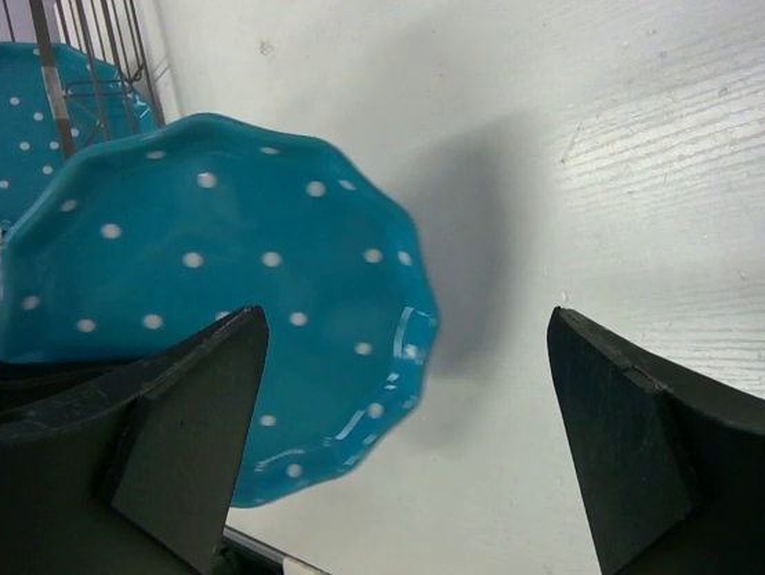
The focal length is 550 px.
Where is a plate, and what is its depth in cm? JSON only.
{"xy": [242, 257], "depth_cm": 25.2}
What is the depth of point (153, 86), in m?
0.574
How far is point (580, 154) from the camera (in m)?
0.258
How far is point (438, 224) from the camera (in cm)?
32.6
